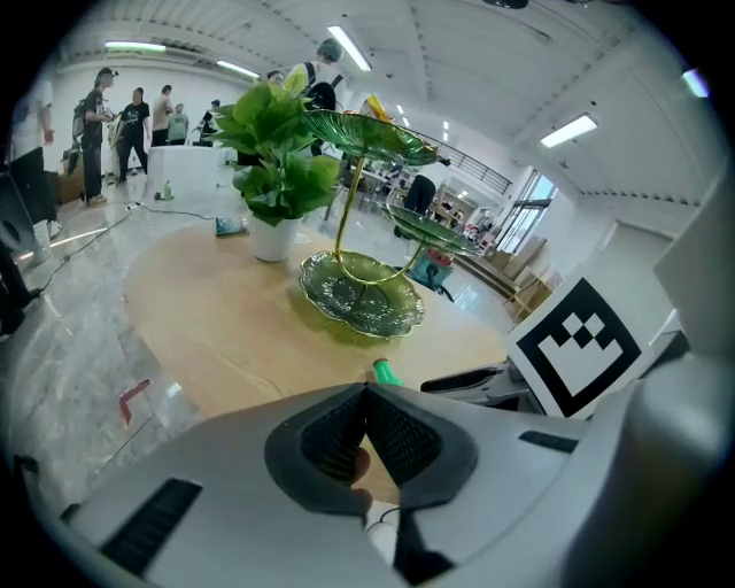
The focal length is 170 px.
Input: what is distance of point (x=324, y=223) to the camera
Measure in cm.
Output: Approximately 201.1 cm
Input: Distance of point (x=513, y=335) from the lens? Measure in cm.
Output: Approximately 7.6 cm
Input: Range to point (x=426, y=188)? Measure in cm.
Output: Approximately 229.5 cm
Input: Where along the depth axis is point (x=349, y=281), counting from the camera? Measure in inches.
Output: Approximately 14.2 in
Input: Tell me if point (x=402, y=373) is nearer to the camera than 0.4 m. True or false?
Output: True
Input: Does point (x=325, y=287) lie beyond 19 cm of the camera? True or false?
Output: True
